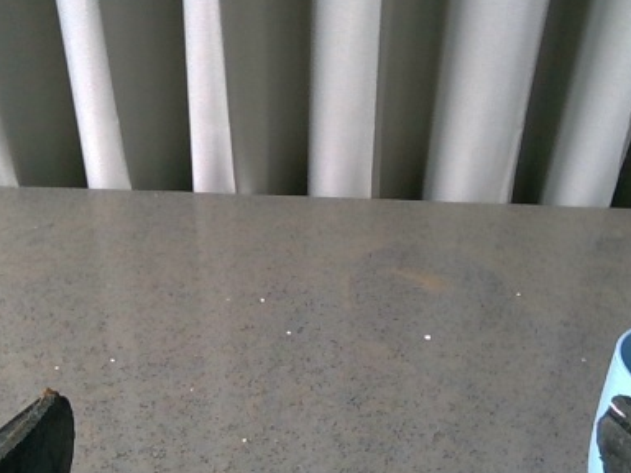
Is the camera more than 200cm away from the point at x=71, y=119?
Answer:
No
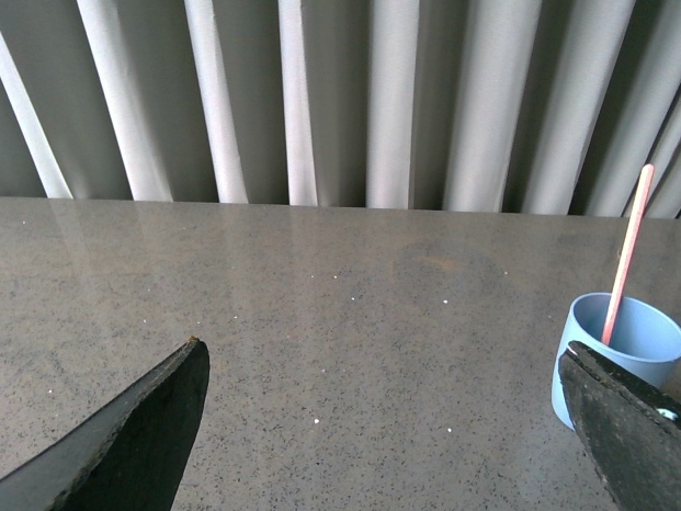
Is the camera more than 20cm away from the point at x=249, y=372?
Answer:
Yes
